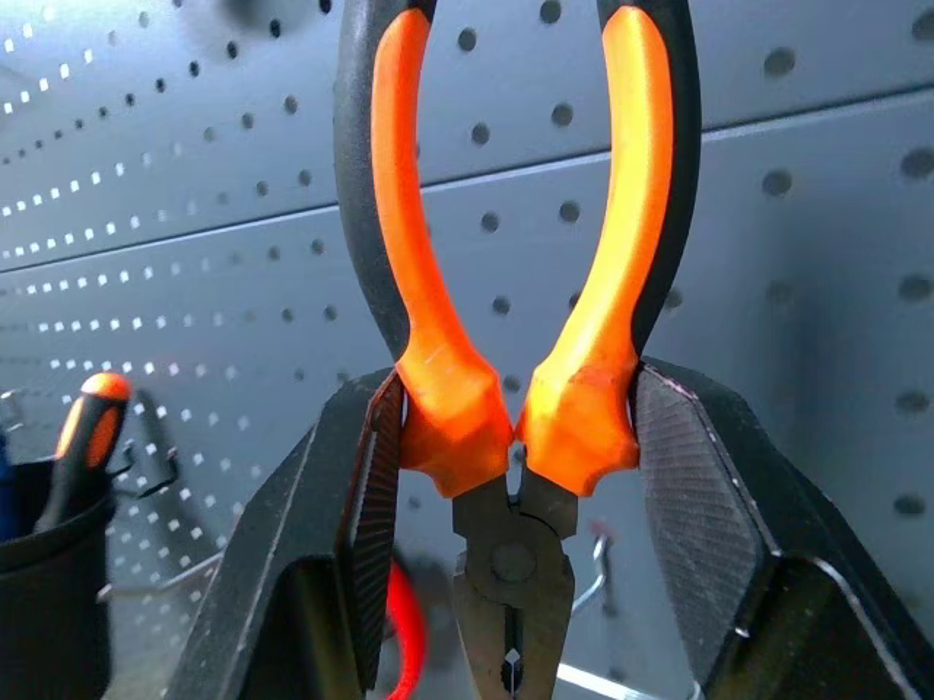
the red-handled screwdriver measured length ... 7.0cm.
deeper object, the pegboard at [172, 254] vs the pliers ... The pegboard.
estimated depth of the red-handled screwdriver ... 27.5cm.
